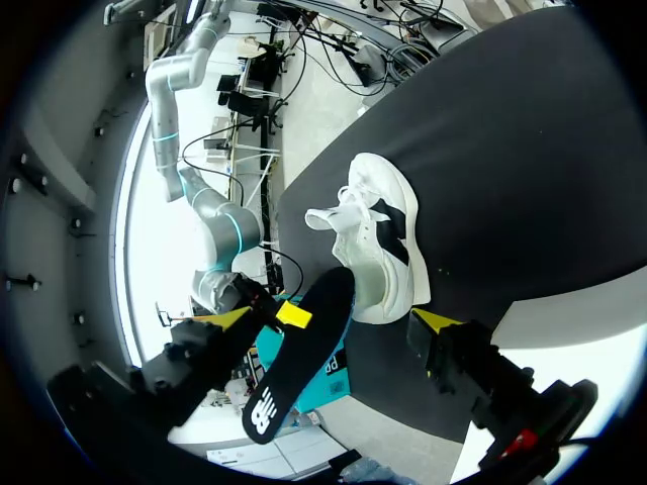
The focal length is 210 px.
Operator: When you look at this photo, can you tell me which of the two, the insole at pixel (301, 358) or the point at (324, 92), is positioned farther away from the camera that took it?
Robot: The point at (324, 92) is deeper.
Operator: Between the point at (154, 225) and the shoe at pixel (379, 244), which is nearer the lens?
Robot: It looks like the shoe at pixel (379, 244) is nearer.
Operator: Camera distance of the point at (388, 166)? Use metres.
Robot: 0.325 metres or so.
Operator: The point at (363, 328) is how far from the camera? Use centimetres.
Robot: Roughly 44.5 centimetres.
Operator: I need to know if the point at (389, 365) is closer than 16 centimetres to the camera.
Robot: No
